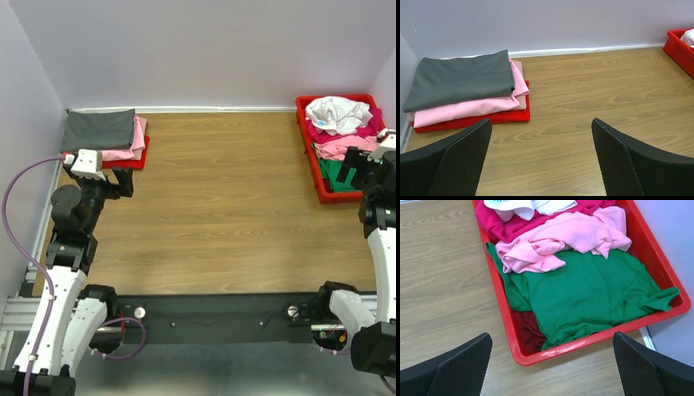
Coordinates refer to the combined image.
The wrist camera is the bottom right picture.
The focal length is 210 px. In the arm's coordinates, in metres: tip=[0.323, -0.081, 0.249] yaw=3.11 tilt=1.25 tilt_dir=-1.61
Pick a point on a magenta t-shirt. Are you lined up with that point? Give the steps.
Magenta t-shirt: at (500, 222)
Going straight down, the gripper lands at: (551, 371)
Gap right in the picture ≈ -0.089 m
Gap up in the picture ≈ 0.238 m
Picture right, in the arm's axes = (cos(yaw), sin(yaw)) = (cos(3.11), sin(3.11)) = (-1.000, 0.032)
Picture up, in the arm's axes = (-sin(yaw), cos(yaw)) = (-0.032, -1.000)
Move = gap right * picture right + gap up * picture up = -0.089 * (-1.000, 0.032) + 0.238 * (-0.032, -1.000) = (0.081, -0.241) m
Target = tip + move = (0.323, -0.081) + (0.081, -0.241) = (0.404, -0.322) m
Length of the move = sqrt(0.081^2 + (-0.241)^2) = 0.254 m
Lined up (within 0.02 m)? 0.254 >= 0.02, so no
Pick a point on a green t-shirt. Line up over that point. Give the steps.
Green t-shirt: at (593, 294)
Going straight down, the gripper lands at: (551, 371)
Gap right in the picture ≈ 0.069 m
Gap up in the picture ≈ 0.116 m
Picture right, in the arm's axes = (cos(yaw), sin(yaw)) = (cos(3.11), sin(3.11)) = (-1.000, 0.032)
Picture up, in the arm's axes = (-sin(yaw), cos(yaw)) = (-0.032, -1.000)
Move = gap right * picture right + gap up * picture up = 0.069 * (-1.000, 0.032) + 0.116 * (-0.032, -1.000) = (-0.073, -0.114) m
Target = tip + move = (0.323, -0.081) + (-0.073, -0.114) = (0.250, -0.195) m
Length of the move = sqrt((-0.073)^2 + (-0.114)^2) = 0.135 m
Lined up before the move (within 0.02 m)? 0.135 >= 0.02, so no
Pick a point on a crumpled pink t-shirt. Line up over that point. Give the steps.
Crumpled pink t-shirt: at (563, 237)
Going straight down, the gripper lands at: (551, 371)
Gap right in the picture ≈ 0.019 m
Gap up in the picture ≈ 0.193 m
Picture right, in the arm's axes = (cos(yaw), sin(yaw)) = (cos(3.11), sin(3.11)) = (-1.000, 0.032)
Picture up, in the arm's axes = (-sin(yaw), cos(yaw)) = (-0.032, -1.000)
Move = gap right * picture right + gap up * picture up = 0.019 * (-1.000, 0.032) + 0.193 * (-0.032, -1.000) = (-0.025, -0.192) m
Target = tip + move = (0.323, -0.081) + (-0.025, -0.192) = (0.298, -0.273) m
Length of the move = sqrt((-0.025)^2 + (-0.192)^2) = 0.194 m
Lined up before the move (within 0.02 m)? 0.194 >= 0.02, so no
